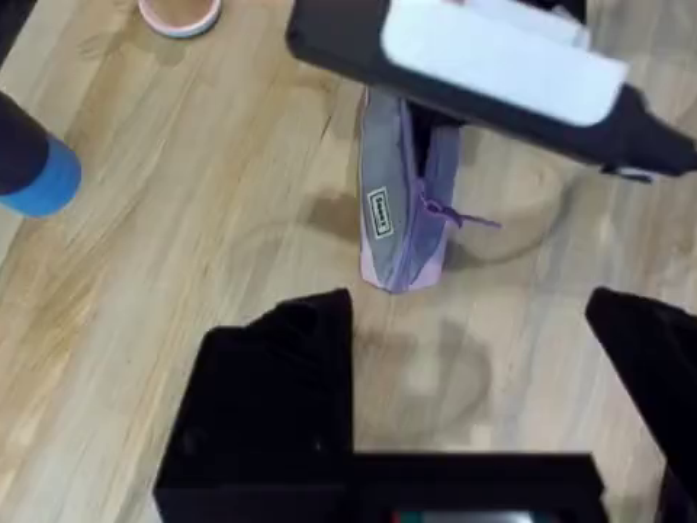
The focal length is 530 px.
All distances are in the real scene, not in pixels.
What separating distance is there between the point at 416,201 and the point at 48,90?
378 millimetres

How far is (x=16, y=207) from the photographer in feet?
1.508

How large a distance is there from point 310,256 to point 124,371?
7.46 inches

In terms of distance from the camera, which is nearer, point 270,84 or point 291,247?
point 291,247

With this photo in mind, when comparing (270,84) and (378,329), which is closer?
(378,329)

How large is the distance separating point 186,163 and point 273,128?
3.49 inches

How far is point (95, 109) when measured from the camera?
1.673 feet

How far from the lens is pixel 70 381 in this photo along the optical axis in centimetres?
45.5

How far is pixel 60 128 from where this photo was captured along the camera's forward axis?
50.5 cm

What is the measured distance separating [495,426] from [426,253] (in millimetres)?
164

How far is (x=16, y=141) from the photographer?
1.325 ft

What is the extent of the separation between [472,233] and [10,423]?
436 millimetres

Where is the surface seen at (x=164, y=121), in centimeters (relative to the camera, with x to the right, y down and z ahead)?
(-17.6, -13.4, 50.9)

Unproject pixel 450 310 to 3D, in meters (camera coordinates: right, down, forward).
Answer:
(0.093, 0.044, 0.477)

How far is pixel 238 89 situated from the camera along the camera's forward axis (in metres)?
0.518

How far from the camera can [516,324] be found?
18.75 inches

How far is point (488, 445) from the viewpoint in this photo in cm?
45.3

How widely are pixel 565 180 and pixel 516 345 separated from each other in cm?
16.6

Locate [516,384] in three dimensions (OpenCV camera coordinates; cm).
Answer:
(14.8, 10.8, 46.5)

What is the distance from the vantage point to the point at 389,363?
0.465m

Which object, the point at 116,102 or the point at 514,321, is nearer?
the point at 514,321
